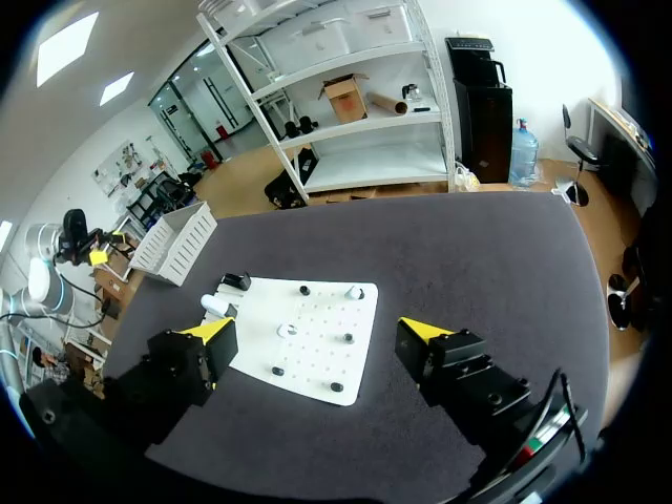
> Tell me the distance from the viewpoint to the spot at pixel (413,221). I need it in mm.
335 mm
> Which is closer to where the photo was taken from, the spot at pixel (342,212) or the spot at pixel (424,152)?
the spot at pixel (342,212)
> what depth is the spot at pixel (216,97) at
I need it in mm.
2860 mm
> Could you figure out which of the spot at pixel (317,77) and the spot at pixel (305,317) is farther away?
the spot at pixel (317,77)
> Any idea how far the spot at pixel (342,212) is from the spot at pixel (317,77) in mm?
1497 mm
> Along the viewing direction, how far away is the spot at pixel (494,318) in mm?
192 mm
